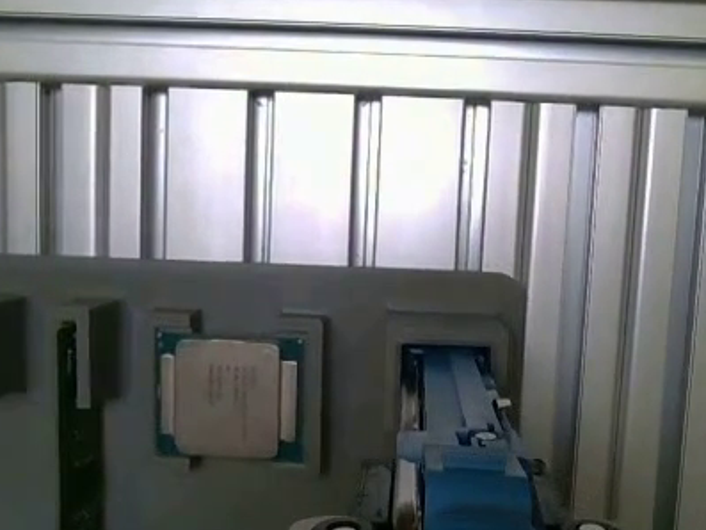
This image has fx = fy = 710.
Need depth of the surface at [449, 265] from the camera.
256 millimetres
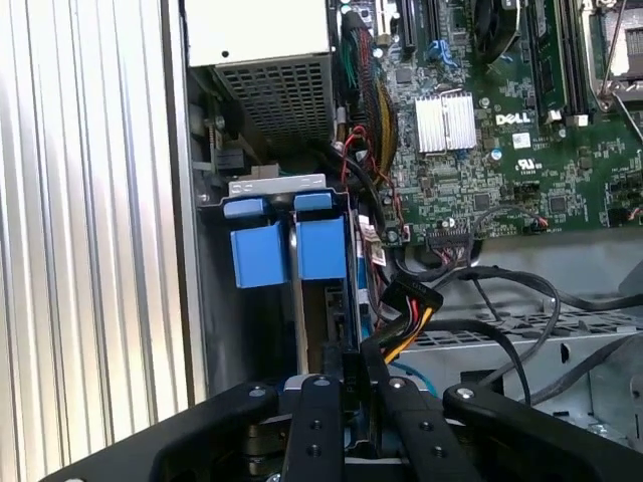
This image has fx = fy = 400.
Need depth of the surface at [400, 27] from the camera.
316 millimetres
